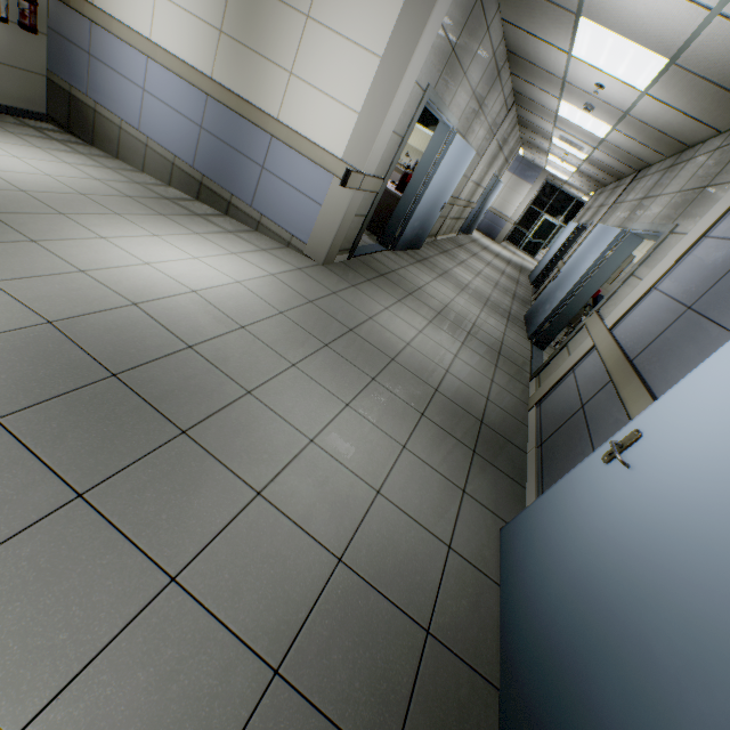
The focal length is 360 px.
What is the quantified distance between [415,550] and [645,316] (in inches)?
105

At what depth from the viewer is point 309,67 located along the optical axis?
384 cm

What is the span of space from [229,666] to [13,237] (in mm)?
3091

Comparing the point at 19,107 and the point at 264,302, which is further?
the point at 19,107

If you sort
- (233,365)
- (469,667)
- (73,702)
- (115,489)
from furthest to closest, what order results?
(233,365), (469,667), (115,489), (73,702)

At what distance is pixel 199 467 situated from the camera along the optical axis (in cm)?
176

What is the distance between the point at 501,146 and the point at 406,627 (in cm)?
1128

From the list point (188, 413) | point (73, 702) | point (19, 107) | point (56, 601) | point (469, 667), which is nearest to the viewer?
point (73, 702)

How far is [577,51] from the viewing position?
4.30 metres

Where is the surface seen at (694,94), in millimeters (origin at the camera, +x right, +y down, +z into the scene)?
(3398, -2798, 3770)

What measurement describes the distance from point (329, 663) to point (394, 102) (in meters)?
4.38

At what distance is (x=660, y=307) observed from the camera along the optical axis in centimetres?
285

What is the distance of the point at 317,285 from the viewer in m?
4.01

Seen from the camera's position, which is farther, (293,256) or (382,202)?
(382,202)

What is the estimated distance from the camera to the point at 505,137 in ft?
31.3

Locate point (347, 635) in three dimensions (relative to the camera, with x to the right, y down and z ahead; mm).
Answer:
(-72, 1107, 1491)

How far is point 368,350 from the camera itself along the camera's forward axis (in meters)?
3.42

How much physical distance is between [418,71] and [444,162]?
95.0 inches

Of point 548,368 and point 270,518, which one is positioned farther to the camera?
point 548,368

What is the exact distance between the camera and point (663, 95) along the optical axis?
4137 mm

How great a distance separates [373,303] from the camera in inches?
171

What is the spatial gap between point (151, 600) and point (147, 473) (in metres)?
0.52

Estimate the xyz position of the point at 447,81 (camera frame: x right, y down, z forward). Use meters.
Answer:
(1.01, -3.45, 4.44)
